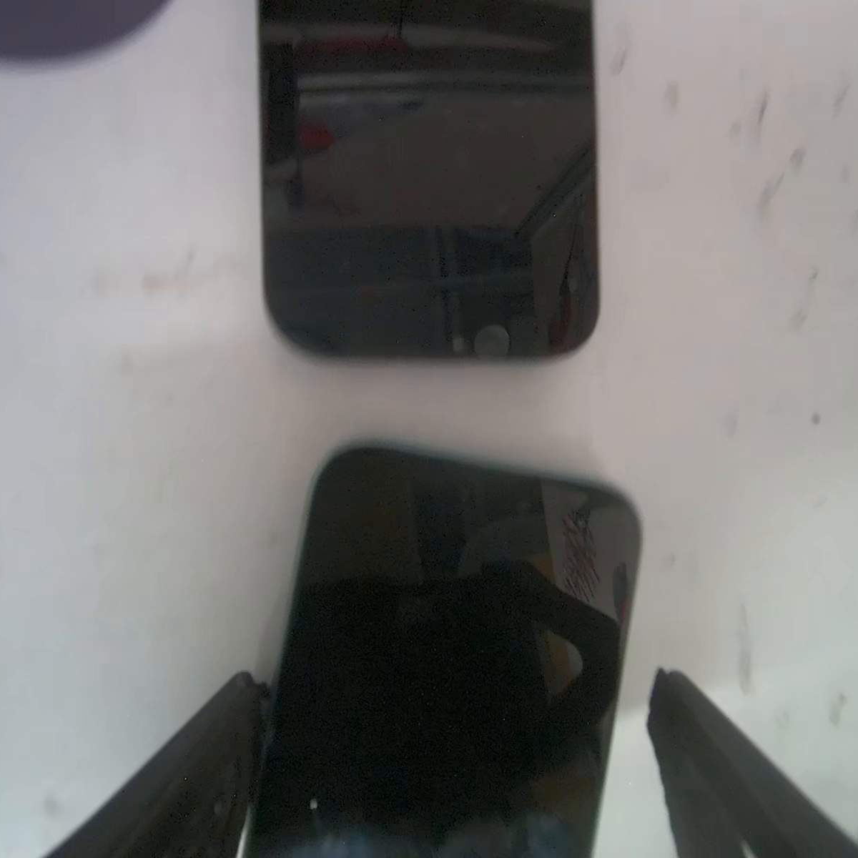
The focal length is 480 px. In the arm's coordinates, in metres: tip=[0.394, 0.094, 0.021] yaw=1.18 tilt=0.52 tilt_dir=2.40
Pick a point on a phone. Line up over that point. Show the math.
Phone: pixel (447, 631)
Where the gripper would land: (454, 689)
Gap right in the picture ≈ -0.001 m
Gap up in the picture ≈ 0.011 m
Picture right, in the arm's axes = (cos(yaw), sin(yaw)) = (cos(1.18), sin(1.18)) = (0.381, 0.925)
Picture up, in the arm's axes = (-sin(yaw), cos(yaw)) = (-0.925, 0.381)
Move = gap right × picture right + gap up × picture up = -0.001 × (0.381, 0.925) + 0.011 × (-0.925, 0.381) = (-0.011, 0.003) m
Goal = tip + move = (0.394, 0.094) + (-0.011, 0.003) = (0.383, 0.097) m
Length of the move = √((-0.011)² + 0.003²) = 0.011 m
Lined up already (within 0.02 m)? 0.011 < 0.02, so yes
